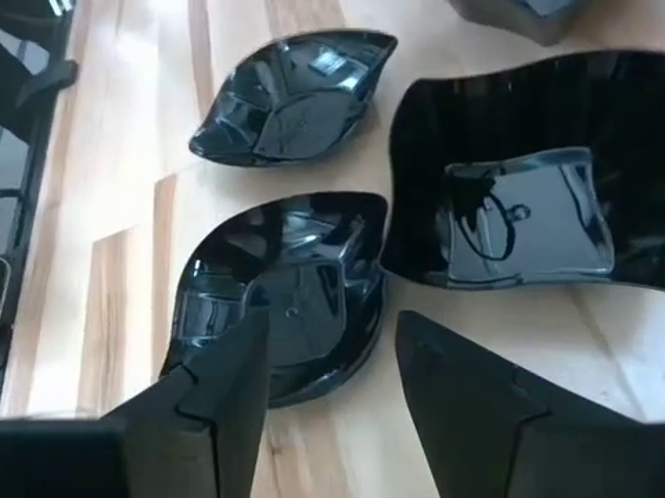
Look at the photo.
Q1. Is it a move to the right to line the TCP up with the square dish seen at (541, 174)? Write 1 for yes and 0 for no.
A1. 1

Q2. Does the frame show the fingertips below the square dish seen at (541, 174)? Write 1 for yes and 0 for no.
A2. 1

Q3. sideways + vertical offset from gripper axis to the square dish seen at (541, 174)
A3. 84 millimeters right; 23 millimeters up

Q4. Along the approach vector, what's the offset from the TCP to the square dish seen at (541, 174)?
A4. 73 millimeters

